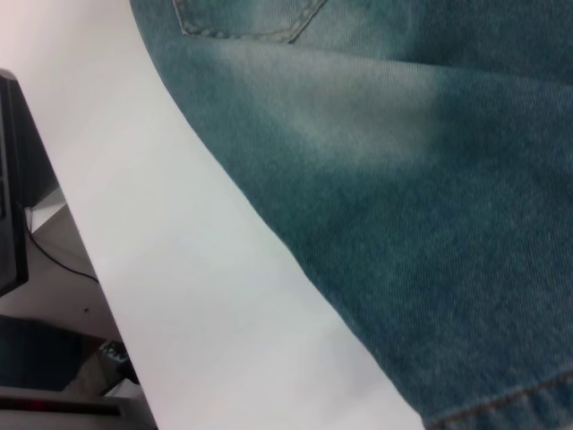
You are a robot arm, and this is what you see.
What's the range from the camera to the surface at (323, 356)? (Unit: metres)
0.231 m
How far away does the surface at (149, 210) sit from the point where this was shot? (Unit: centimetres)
30.3 cm
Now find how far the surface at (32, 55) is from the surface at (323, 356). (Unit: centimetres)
32.6 cm
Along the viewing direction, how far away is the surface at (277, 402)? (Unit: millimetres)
232 mm
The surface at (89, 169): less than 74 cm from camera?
yes
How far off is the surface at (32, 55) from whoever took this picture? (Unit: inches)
16.0 in
